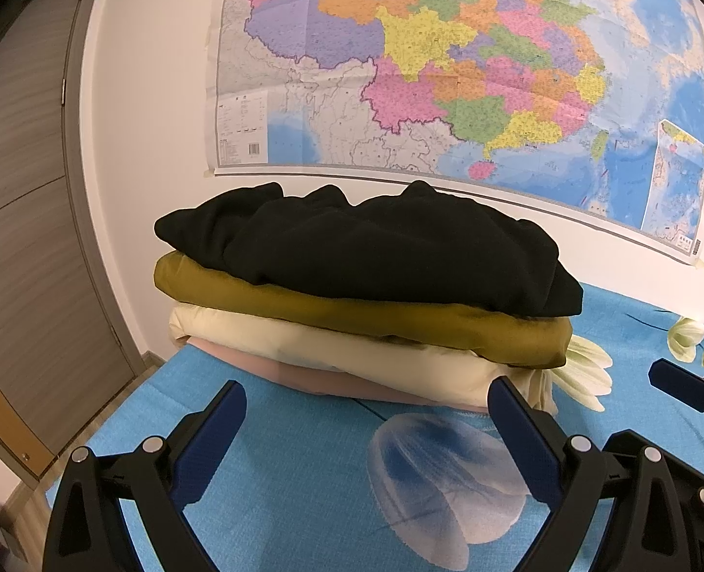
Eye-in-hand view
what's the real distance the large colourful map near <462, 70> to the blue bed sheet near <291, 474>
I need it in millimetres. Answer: Somewhere around 485 mm.
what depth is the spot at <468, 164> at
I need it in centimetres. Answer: Looks like 36.1 cm.
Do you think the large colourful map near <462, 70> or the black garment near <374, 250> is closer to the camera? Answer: The black garment is closest.
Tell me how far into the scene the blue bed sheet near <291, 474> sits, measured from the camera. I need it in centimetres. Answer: The blue bed sheet near <291, 474> sits about 18.9 cm away.
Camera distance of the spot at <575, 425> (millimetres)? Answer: It's about 204 mm away.
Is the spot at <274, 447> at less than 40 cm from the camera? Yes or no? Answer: yes
